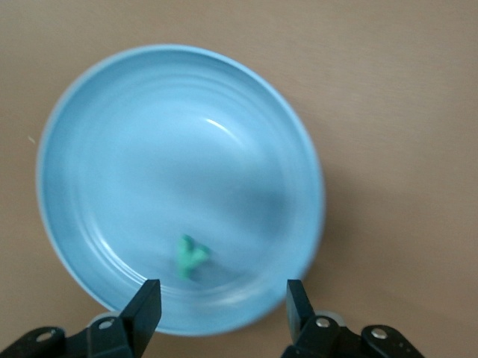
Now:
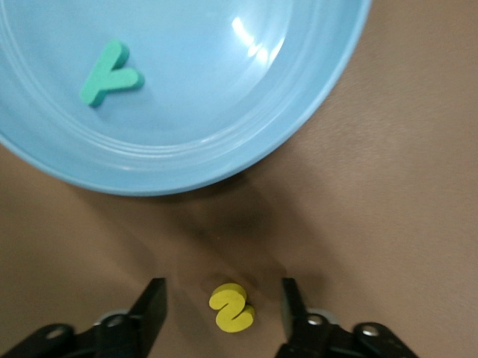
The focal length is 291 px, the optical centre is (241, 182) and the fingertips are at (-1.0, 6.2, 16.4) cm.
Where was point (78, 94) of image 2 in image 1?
[174, 273]
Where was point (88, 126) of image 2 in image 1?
[190, 289]
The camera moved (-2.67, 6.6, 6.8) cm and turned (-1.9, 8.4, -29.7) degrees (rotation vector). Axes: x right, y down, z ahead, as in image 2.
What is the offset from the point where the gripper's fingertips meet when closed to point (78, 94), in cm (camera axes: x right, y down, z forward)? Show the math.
Match in image 1: (174, 273)
Lens distortion: small
With the camera's turn undone = (174, 273) rotated by (1.9, -8.4, 29.7) degrees = (93, 209)
Parallax in y = 209 − 94 = 115 px
Pixels from centre = 209 − 182 = 27 px
Depth = (focal length × move down − pixels from centre × move ahead) / parallax = (291 × 6.6 − 27 × 6.8) / 115 = (1920.6 − 183.6) / 115 = 1737 / 115 = 15.1 cm
Right of the camera = (x − centre x) × depth / focal length = (78 − 241) × 15.1 / 291 = -8.5 cm
Down from the camera = (y − centre y) × depth / focal length = (94 − 182) × 15.1 / 291 = -4.6 cm
Offset = (right, down, depth) − fingertips = (-8.5, -4.6, 15.1) − (-1.0, 6.2, 16.4) = (-7.5, -10.8, -1.3) cm
Would closing now pinch that exact spot? no
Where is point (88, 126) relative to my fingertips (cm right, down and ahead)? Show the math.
Match in image 1: (190, 289)
Lens distortion: small
With the camera's turn undone = (190, 289) rotated by (1.9, -8.4, 29.7) degrees = (100, 232)
Parallax in y = 232 − 126 = 106 px
Pixels from centre = 232 − 182 = 50 px
Depth = (focal length × move down − pixels from centre × move ahead) / parallax = (291 × 6.6 − 50 × 6.8) / 106 = (1920.6 − 340) / 106 = 1580.6 / 106 = 14.9 cm
Right of the camera = (x − centre x) × depth / focal length = (88 − 241) × 14.9 / 291 = -7.8 cm
Down from the camera = (y − centre y) × depth / focal length = (126 − 182) × 14.9 / 291 = -2.9 cm
Offset = (right, down, depth) − fingertips = (-7.8, -2.9, 14.9) − (-1.0, 6.2, 16.4) = (-6.8, -9.1, -1.5) cm
Would closing now pinch that exact spot? no
